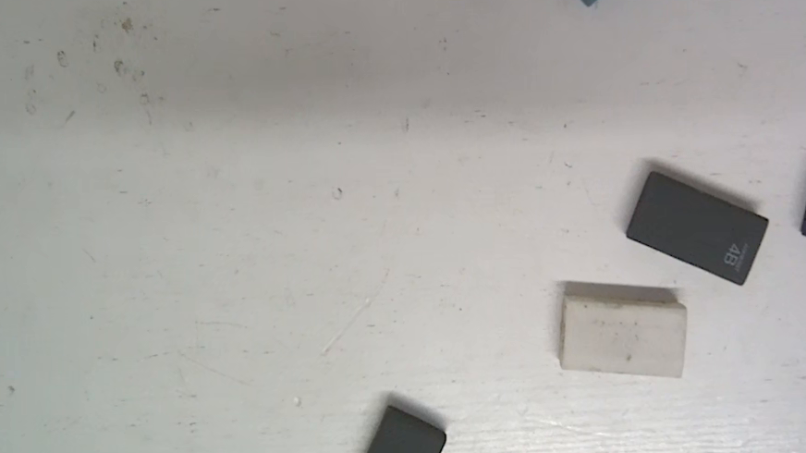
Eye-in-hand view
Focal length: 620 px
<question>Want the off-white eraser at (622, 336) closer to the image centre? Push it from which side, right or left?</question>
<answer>right</answer>
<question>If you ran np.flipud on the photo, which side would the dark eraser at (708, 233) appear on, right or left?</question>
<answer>right</answer>
